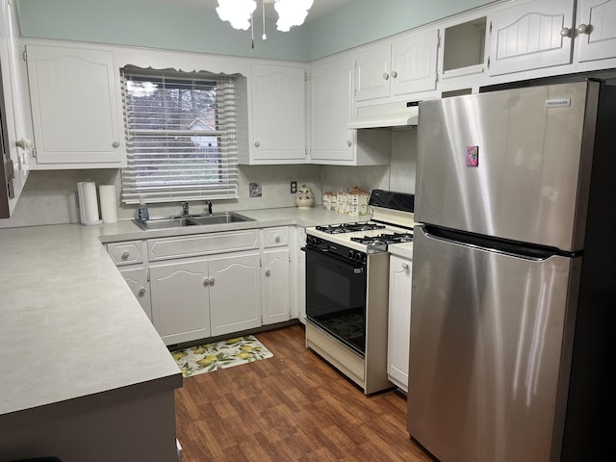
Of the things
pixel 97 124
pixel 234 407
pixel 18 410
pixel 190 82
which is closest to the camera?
pixel 18 410

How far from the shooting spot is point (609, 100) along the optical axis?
1.49m

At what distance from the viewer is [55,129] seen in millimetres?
3006

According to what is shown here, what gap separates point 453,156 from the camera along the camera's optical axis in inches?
74.9

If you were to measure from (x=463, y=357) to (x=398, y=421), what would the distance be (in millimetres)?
804

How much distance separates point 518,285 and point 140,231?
2404 millimetres

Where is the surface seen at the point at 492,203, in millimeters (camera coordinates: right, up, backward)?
(708, 105, -1741)

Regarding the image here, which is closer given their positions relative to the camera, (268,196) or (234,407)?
(234,407)

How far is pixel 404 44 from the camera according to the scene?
2.81m

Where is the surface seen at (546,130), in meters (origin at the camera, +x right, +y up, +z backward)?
(0.81, 0.34, -1.54)

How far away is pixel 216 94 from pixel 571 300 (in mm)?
3170

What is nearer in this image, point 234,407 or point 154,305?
point 234,407

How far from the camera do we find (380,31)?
3014 millimetres

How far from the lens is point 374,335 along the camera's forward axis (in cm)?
271

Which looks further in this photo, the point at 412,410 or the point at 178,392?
the point at 178,392

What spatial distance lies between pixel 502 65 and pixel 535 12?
251 mm

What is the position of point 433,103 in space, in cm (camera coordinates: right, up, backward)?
(55, 56, -198)

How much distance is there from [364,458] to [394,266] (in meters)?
1.02

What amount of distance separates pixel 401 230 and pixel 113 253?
1.96 m

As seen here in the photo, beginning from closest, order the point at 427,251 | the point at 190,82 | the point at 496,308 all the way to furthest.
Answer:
1. the point at 496,308
2. the point at 427,251
3. the point at 190,82

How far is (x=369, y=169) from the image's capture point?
12.1ft

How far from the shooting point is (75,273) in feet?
6.78

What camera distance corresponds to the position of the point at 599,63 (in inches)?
70.5
